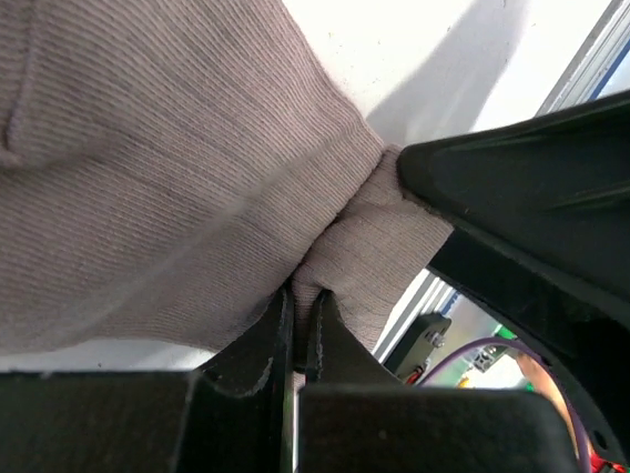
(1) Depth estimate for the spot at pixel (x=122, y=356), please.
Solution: ~12.1 cm.
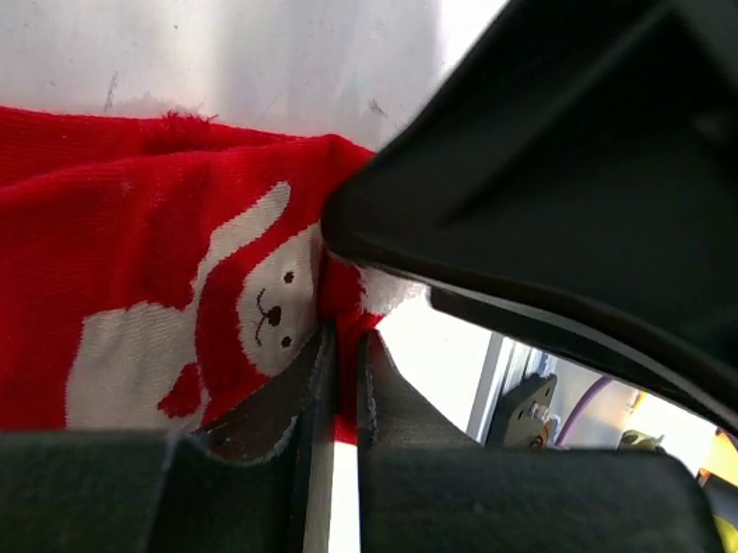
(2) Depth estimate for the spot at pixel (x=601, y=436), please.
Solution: ~64.9 cm.
